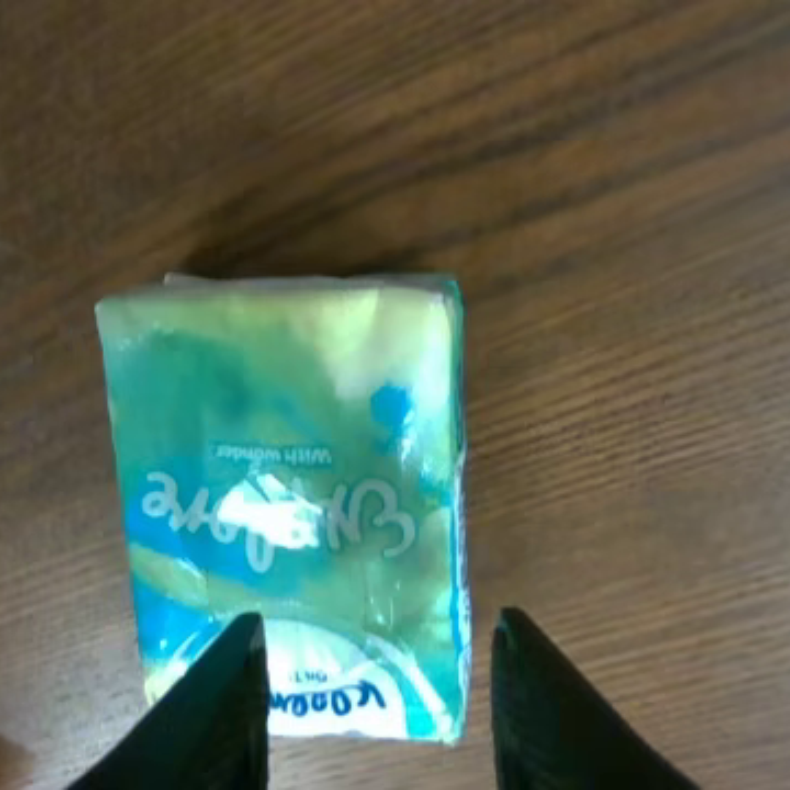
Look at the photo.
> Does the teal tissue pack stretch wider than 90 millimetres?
No
